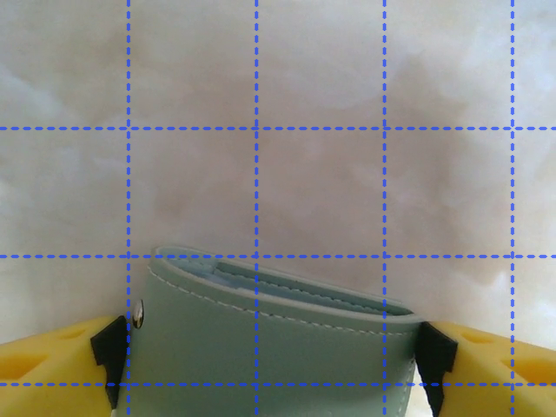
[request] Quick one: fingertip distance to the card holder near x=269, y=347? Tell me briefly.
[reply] 0.022 metres from the fingertips.
